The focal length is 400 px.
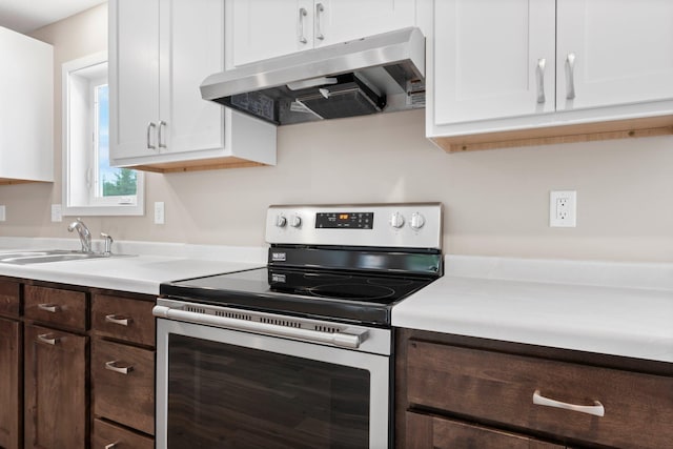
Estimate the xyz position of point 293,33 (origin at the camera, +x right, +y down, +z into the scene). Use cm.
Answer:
(-15, -70, 146)

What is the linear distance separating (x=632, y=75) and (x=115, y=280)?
1676 mm

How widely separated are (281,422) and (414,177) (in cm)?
100

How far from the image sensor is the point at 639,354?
746 millimetres

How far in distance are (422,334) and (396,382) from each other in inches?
5.3

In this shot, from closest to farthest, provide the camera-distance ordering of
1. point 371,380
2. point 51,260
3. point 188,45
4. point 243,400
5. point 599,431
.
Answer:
point 599,431 → point 371,380 → point 243,400 → point 188,45 → point 51,260

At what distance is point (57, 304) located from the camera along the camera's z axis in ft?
5.12

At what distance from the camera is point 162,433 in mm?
1308

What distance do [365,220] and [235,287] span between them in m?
0.60

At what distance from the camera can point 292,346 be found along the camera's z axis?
1.08 m

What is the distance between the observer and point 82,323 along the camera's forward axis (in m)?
1.49

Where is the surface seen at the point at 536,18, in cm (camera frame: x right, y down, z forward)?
(56, -58, 112)

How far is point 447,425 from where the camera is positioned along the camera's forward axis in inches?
35.5

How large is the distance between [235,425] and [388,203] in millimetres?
953

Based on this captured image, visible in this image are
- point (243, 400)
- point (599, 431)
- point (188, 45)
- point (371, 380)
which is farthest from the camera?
point (188, 45)

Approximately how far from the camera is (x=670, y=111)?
1.00 meters

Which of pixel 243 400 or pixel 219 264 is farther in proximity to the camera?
pixel 219 264

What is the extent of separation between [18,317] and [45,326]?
0.20 m

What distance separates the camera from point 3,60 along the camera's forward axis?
248cm

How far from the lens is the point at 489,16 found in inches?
46.4

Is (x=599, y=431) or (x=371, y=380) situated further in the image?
(x=371, y=380)

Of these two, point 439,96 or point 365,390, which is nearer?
point 365,390

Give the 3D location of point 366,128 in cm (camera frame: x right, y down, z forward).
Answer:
(13, -40, 170)
